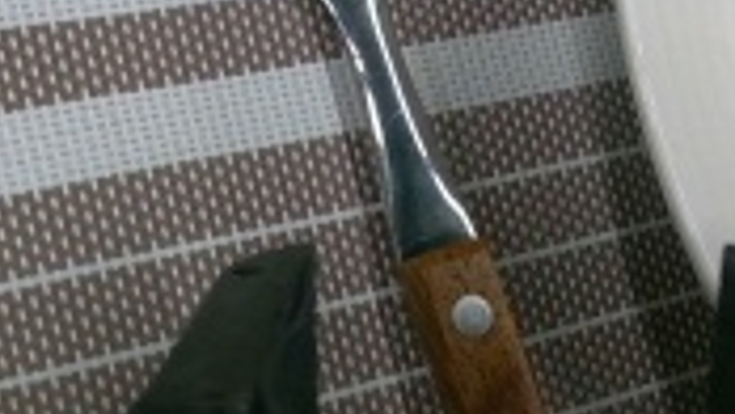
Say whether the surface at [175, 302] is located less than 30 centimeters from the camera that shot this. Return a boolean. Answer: true
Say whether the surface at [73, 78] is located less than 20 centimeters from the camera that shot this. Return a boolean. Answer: true
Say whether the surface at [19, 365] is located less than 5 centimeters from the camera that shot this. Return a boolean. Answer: false
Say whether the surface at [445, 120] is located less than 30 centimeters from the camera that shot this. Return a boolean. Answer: true
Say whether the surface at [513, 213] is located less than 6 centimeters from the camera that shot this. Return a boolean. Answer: false
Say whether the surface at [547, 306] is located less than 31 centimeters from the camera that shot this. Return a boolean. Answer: true
